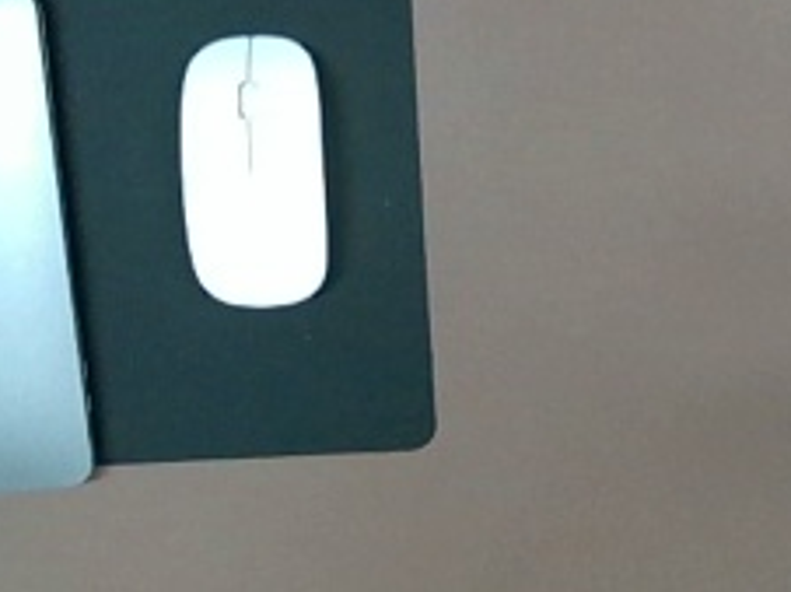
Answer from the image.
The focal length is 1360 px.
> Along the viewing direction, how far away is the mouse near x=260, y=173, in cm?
~56.9cm
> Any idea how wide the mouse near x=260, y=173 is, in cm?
~5.9cm
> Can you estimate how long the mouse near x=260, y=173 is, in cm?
~11.3cm
